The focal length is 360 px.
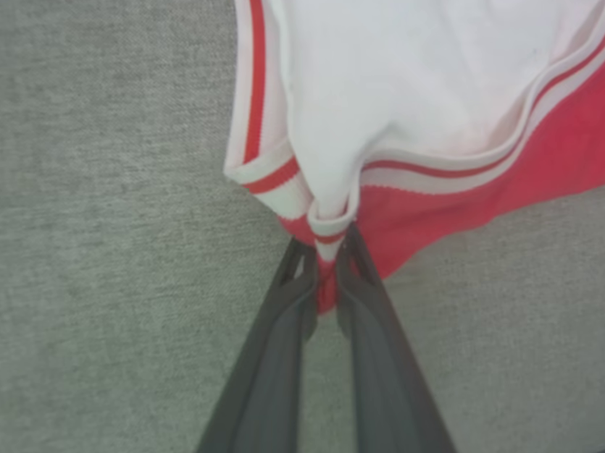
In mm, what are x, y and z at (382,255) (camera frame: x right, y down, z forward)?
(26, 9, 113)

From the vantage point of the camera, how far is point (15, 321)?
0.114 m

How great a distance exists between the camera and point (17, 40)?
0.112 meters

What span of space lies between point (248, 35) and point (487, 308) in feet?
0.396

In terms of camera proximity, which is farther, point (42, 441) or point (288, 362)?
point (42, 441)

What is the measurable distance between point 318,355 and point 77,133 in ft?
0.334

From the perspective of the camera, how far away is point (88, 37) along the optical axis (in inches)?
4.40

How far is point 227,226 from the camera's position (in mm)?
114

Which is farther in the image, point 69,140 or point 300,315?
point 69,140

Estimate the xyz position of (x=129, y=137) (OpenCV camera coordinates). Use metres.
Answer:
(-0.052, -0.028, 0.112)

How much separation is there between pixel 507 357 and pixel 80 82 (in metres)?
0.170

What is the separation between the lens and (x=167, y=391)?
118mm

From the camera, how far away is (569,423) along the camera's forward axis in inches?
5.10

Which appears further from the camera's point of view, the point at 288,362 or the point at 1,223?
the point at 1,223

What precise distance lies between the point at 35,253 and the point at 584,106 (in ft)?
0.603

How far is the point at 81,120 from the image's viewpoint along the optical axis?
11.2 cm

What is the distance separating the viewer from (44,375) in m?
0.115
